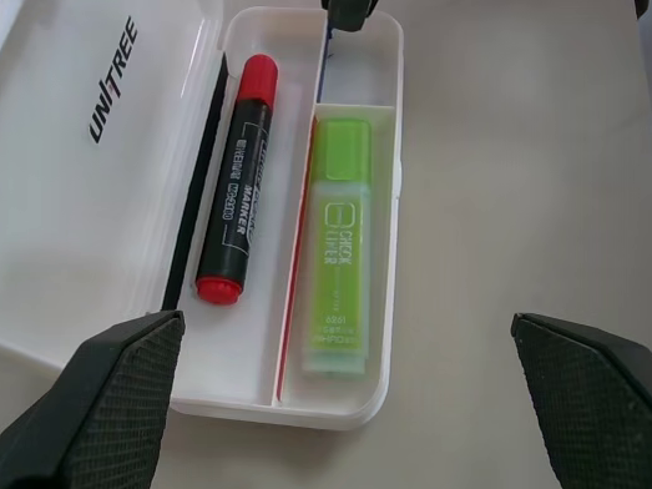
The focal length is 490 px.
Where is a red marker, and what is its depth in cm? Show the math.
Location: (238, 177)
Edge pixels: (218, 176), (259, 183)
Size in pixels = sqrt((259 - 218)**2 + (183 - 176)**2) = 42 px
Real size ~ 1.7 cm
Depth = focal length * real size / size in pixels = 490 * 1.7 / 42 = 19.8 cm
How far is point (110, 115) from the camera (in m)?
0.17
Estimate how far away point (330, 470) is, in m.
0.17
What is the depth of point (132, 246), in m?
0.18
